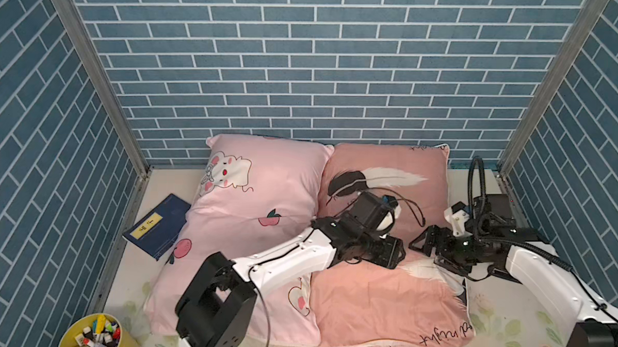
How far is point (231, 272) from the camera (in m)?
0.534
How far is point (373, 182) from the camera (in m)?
1.091
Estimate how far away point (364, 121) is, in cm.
114.1
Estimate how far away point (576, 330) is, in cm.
44.8
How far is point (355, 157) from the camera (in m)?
1.157
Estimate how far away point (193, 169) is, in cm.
124.6
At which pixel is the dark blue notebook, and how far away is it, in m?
(157, 232), 1.061 m
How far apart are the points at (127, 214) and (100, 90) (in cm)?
37.2
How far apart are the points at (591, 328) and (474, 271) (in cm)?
46.0
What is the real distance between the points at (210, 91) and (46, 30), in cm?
38.2
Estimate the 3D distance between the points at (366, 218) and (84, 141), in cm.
74.3
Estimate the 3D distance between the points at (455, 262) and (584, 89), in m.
0.551
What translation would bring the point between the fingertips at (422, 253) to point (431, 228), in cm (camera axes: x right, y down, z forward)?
-0.3, -6.3, -7.7
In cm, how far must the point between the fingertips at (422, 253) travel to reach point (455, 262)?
10.4
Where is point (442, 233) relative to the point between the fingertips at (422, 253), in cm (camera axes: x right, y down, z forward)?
1.4, -5.3, -9.7
